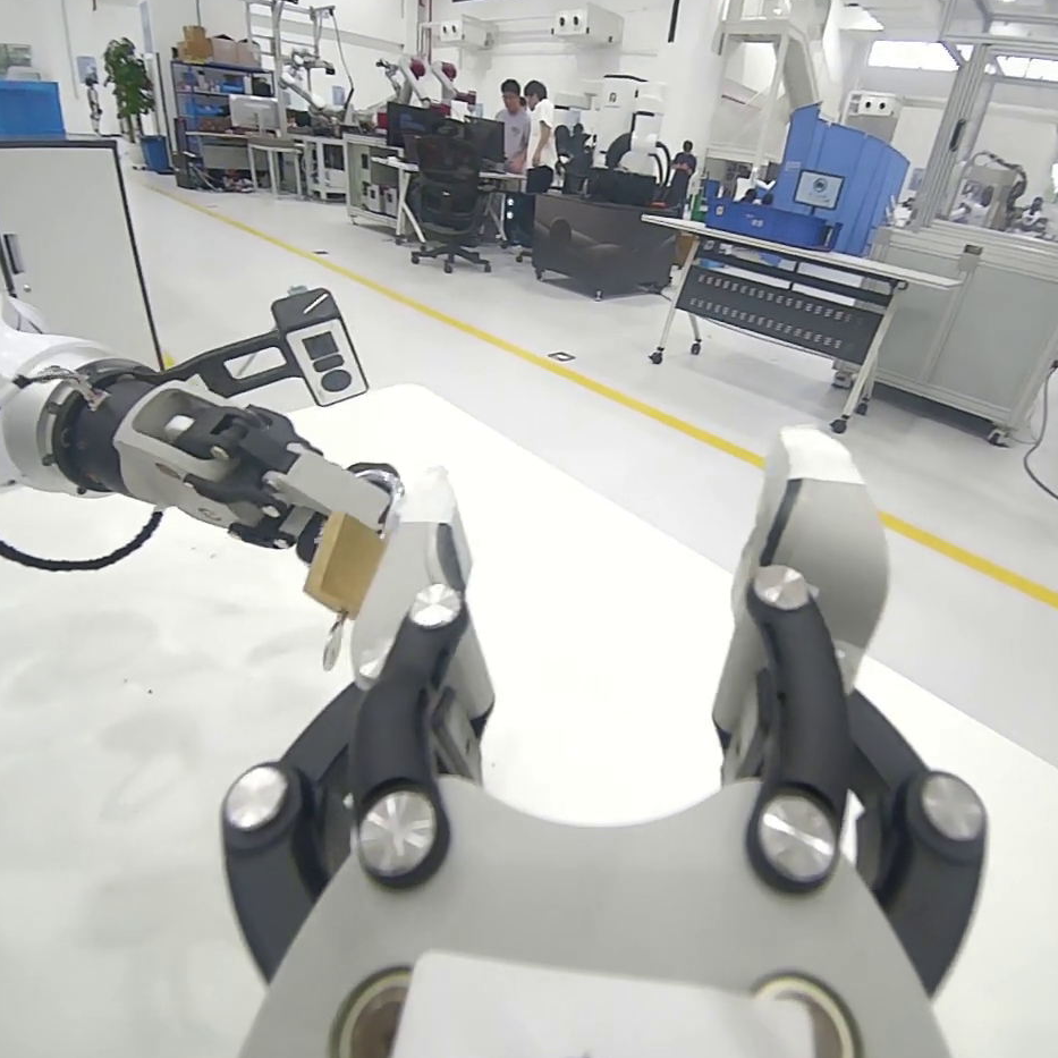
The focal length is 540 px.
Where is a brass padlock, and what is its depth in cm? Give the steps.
Location: (347, 557)
Edge pixels: (326, 607), (361, 522)
Size in pixels = √((361 − 326)² + (607 − 522)²) = 92 px
Physical size ≈ 4.1 cm
Depth = focal length × physical size ÷ size in pixels = 540 × 4.1 ÷ 92 = 24.1 cm
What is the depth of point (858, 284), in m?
2.71
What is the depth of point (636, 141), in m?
4.32
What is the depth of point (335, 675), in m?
0.38
